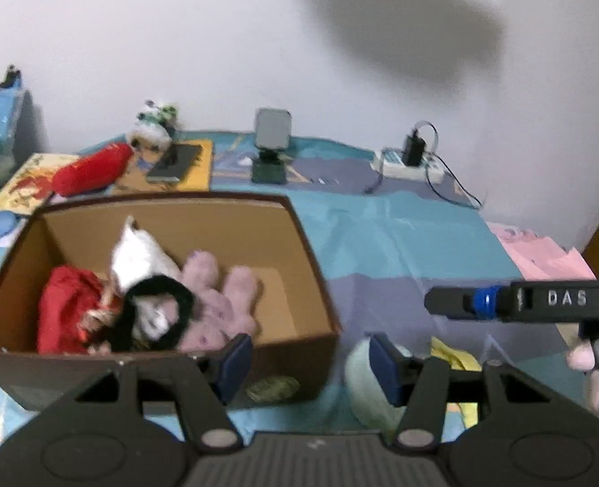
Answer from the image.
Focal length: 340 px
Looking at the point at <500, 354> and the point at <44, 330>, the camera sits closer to the point at <44, 330>.
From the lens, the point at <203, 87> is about 64.0 centimeters away.
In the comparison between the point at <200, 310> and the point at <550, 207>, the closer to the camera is the point at <200, 310>.
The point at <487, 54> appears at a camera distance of 61.6 centimeters.
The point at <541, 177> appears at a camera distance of 85.3 centimeters.
